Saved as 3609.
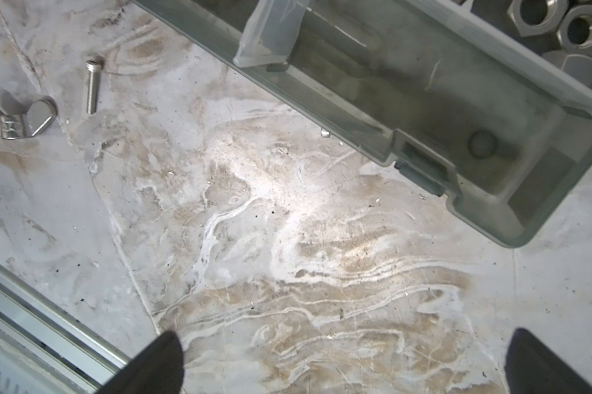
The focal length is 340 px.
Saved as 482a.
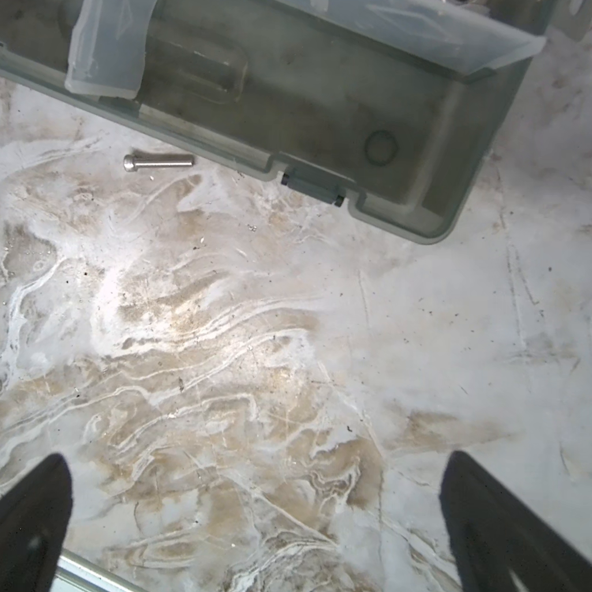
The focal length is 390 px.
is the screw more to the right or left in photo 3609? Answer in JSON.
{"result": "left"}
